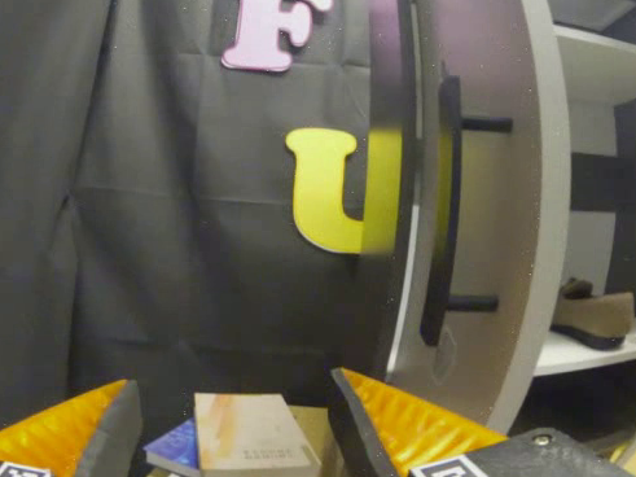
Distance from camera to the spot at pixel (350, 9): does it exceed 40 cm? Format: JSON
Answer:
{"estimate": true}
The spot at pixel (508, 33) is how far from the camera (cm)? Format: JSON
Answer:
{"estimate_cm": 18.8}
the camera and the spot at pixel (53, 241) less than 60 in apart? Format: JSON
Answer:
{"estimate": true}
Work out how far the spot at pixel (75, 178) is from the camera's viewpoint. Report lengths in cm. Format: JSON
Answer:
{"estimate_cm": 88.8}
